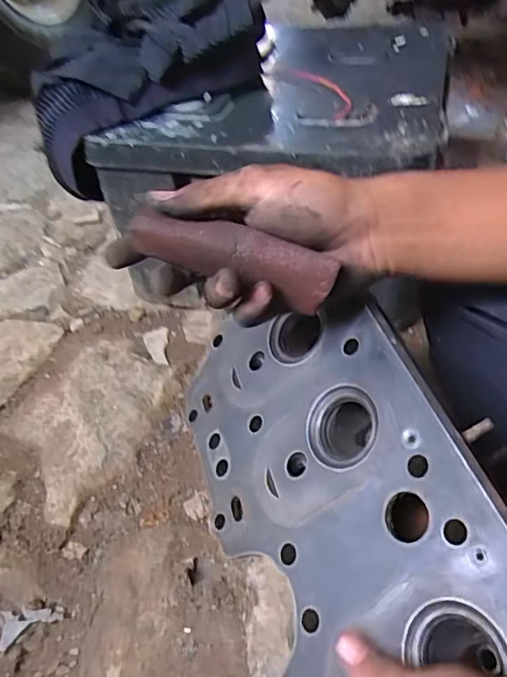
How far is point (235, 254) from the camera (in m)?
0.301
